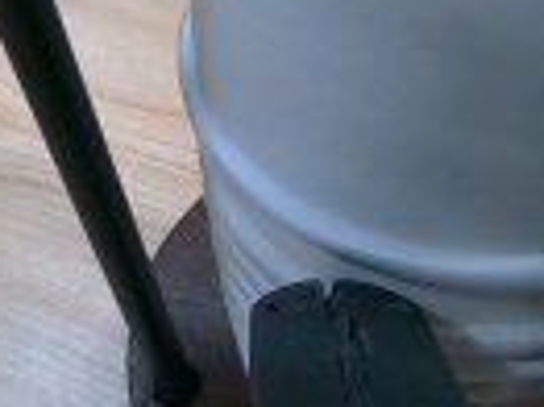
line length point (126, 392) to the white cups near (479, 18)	108 mm
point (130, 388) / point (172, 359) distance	18 mm
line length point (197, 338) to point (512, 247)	85 mm
